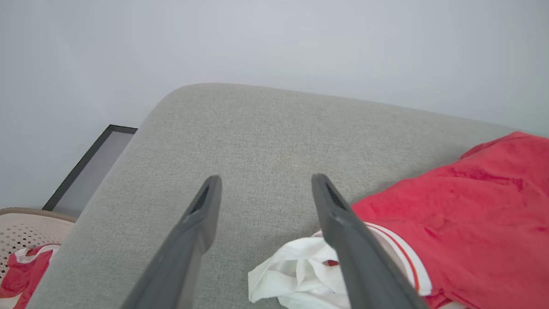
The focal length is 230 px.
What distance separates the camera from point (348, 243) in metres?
0.07

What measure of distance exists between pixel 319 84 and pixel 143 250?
476mm

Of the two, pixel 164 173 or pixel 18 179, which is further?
pixel 18 179

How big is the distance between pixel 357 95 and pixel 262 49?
253mm

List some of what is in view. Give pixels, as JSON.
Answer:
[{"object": "pale perforated basket", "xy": [0, 236]}, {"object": "sleeve", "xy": [293, 278]}]

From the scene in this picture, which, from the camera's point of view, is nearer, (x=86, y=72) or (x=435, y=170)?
(x=435, y=170)

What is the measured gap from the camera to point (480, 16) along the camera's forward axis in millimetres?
410

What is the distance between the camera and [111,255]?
0.22 m

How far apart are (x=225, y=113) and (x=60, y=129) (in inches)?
20.55

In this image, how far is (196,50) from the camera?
0.50 metres

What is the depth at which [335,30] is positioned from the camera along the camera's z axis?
44.6 centimetres

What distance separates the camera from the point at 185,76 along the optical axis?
56.0 centimetres

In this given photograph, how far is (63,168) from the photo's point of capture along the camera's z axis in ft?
1.95

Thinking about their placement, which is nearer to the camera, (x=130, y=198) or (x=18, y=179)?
(x=130, y=198)

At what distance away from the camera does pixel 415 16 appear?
417mm

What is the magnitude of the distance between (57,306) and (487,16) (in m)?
0.75

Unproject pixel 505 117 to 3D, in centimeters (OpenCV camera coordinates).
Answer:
(60.3, -9.5, 58.4)

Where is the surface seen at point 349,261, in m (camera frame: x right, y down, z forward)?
(0.022, 0.032, 0.069)
